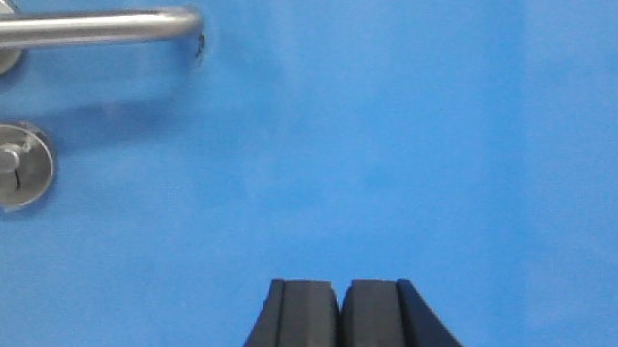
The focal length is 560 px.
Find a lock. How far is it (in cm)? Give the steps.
Position in the image: (16, 157)
Edges: (15, 123), (15, 208)
Span in the image = 208 − 123 = 85 px
Actual span ≈ 5.7 cm
Depth = focal length × actual span ÷ span in the image = 560 × 5.7 ÷ 85 = 37.6 cm
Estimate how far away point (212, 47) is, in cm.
37.7
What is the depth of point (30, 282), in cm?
40.2
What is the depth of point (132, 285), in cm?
41.2
